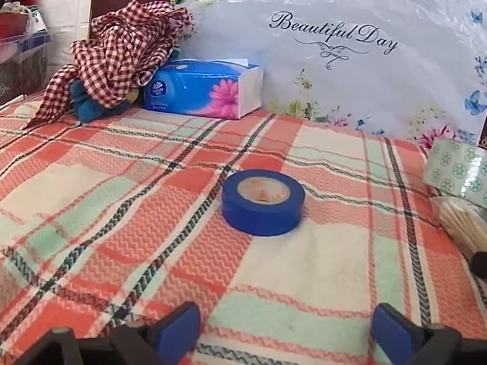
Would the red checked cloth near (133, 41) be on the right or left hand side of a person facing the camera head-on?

Right.

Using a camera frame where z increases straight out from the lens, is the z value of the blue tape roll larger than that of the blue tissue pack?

No.

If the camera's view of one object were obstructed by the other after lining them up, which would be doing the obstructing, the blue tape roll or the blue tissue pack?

The blue tape roll.

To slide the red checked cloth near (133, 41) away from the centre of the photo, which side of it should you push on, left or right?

Right.

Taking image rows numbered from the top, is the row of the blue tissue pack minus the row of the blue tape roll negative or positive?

Negative.

